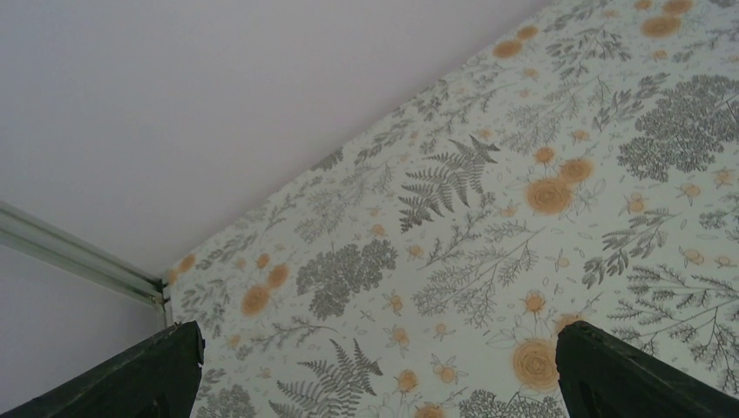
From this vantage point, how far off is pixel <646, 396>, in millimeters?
Approx. 64mm
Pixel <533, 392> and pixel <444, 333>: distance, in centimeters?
Approx. 8.8cm
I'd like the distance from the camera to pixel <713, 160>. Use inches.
Approx. 13.8in
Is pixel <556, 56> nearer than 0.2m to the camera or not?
No
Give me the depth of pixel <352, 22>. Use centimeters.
Approx. 47.0cm
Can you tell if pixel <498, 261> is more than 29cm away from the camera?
Yes
